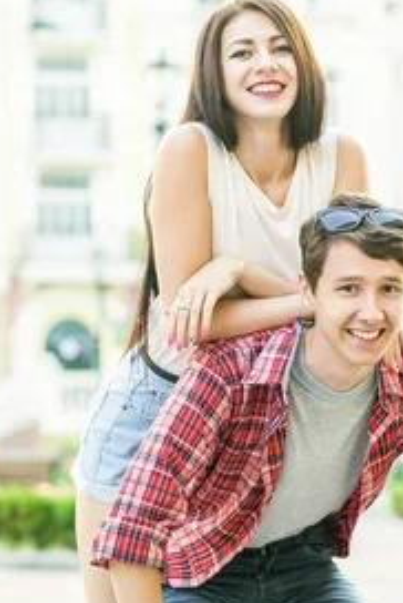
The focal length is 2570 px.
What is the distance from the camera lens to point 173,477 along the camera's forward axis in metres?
4.82

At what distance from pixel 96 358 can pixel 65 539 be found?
31.4 m

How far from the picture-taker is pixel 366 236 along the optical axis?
484 centimetres

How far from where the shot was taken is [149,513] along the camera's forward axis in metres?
4.80

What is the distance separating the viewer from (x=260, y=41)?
519cm

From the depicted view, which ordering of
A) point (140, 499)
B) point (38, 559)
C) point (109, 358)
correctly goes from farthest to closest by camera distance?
point (109, 358)
point (38, 559)
point (140, 499)

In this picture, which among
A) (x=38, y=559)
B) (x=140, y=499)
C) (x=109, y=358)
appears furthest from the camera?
(x=109, y=358)

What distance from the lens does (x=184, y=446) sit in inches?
189

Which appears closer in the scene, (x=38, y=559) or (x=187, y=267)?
(x=187, y=267)

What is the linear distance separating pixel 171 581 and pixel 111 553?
0.69 ft

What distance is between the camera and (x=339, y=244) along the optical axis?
4.86 metres

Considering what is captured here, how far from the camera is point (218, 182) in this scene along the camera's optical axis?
17.0ft

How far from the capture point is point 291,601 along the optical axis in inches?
201

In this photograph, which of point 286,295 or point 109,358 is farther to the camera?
point 109,358

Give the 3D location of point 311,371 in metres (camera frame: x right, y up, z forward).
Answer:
(0.21, -0.13, 4.91)

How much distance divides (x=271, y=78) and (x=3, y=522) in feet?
64.3

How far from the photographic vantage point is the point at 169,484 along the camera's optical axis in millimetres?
4809

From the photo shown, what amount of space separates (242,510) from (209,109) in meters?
0.85

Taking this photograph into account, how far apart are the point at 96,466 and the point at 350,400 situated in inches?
27.2

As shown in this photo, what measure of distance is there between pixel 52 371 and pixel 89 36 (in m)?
7.18

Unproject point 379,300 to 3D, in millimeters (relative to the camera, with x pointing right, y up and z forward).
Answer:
(334, 2, 4824)

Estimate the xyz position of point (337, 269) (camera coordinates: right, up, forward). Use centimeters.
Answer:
(26, 6, 485)
